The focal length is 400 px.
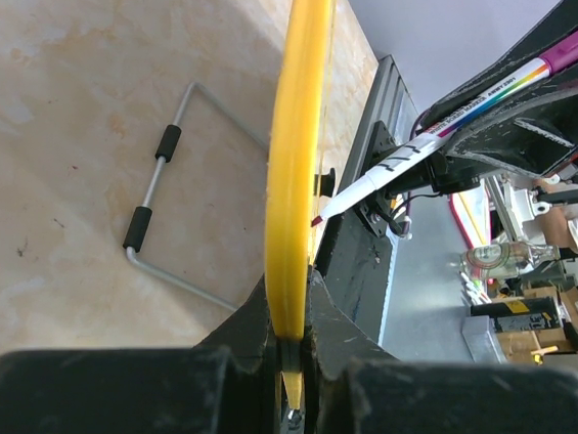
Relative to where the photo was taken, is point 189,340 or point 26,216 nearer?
point 26,216

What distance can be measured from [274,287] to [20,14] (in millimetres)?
229

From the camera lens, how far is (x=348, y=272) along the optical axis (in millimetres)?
430

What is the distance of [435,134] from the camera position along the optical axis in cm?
18.1

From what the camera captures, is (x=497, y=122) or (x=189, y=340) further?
(x=189, y=340)

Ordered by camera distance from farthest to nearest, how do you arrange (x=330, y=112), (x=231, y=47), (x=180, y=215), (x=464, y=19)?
(x=464, y=19) > (x=330, y=112) > (x=231, y=47) > (x=180, y=215)

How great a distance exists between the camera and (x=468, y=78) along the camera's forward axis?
2.465 feet

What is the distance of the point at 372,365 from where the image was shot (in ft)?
0.110

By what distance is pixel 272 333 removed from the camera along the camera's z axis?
86mm

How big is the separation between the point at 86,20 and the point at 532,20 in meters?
0.693

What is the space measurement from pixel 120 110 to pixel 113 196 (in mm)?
57

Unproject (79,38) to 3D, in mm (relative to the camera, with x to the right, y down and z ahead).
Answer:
(-124, -106, 237)

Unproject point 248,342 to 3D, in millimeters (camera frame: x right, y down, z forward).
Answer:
(-8, 26, 81)

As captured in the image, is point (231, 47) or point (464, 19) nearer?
point (231, 47)

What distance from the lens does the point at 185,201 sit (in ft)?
0.901

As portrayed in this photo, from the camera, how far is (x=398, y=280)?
54.1 cm

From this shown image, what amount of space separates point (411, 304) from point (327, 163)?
24.7 cm

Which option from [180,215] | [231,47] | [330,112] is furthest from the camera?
[330,112]

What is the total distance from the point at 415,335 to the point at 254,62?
409 millimetres

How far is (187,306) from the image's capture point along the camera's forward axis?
0.835ft

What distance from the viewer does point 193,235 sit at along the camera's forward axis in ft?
0.897

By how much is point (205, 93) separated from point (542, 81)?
227 millimetres

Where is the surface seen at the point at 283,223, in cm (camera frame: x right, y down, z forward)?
(-0.1, 0.1, 7.1)
